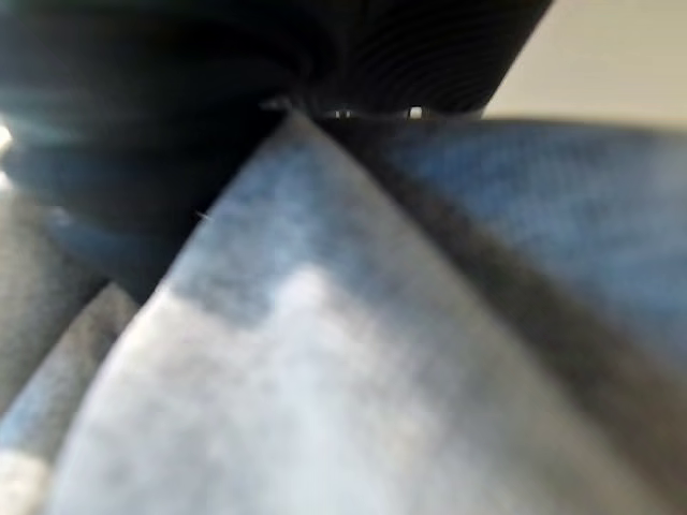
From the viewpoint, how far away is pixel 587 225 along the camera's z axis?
0.053m

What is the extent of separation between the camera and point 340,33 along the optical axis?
63 mm

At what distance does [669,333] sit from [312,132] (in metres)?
0.062

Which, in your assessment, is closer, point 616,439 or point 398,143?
point 616,439

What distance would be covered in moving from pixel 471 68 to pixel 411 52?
0.135ft

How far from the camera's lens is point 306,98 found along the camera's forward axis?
6.7 cm

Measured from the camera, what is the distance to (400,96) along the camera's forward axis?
100mm

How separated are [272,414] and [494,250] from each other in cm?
4.2

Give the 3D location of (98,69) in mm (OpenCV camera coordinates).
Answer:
(-29, -26, 43)

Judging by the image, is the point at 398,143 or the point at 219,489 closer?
the point at 219,489

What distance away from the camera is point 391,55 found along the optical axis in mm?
86

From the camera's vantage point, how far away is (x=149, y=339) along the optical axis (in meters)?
0.051

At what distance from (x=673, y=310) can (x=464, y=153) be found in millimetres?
38

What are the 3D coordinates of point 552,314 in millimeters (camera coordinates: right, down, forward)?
(33, 6, 51)

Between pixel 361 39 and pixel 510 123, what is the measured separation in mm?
37

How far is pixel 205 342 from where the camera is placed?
0.166ft

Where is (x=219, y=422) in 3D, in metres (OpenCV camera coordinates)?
(-0.014, 0.020, 0.045)

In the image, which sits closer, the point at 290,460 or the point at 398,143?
the point at 290,460

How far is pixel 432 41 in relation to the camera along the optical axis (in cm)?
9.2

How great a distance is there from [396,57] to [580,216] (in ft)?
0.200

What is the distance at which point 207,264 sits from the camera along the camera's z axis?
55 mm
